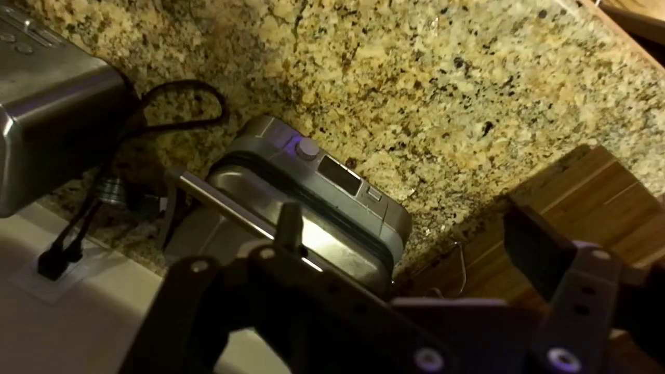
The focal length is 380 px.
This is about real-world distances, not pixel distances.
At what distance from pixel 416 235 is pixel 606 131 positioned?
0.953 feet

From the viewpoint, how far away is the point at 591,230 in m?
0.398

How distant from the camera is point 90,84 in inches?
20.41

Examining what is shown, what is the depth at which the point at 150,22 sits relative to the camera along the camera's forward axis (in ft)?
1.725

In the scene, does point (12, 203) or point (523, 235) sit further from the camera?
point (12, 203)

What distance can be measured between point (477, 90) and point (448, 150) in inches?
3.54

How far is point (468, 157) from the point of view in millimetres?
535

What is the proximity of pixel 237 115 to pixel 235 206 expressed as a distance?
211 mm

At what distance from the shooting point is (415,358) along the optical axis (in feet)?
0.226

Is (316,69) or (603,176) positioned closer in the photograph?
(603,176)

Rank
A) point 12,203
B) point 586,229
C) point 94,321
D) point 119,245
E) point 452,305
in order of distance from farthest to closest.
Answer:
1. point 119,245
2. point 94,321
3. point 12,203
4. point 586,229
5. point 452,305

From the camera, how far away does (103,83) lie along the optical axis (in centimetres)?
53.5

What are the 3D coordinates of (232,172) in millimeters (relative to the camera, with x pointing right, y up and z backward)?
(-129, 19, -481)

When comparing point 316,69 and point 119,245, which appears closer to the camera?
point 316,69

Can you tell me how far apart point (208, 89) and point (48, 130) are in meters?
0.203

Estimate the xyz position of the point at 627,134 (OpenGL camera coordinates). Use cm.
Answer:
(36.9, 6.8, -48.1)

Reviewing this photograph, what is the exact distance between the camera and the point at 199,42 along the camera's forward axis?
52.7cm

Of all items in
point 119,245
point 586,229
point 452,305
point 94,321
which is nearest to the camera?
point 452,305

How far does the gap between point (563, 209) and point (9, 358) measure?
69.3 centimetres

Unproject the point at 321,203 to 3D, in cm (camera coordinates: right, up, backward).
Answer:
(-1.8, -2.1, -51.7)

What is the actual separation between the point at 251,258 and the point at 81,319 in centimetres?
55.9

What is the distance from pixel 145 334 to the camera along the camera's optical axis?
8.4 centimetres

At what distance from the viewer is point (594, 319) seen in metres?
0.082
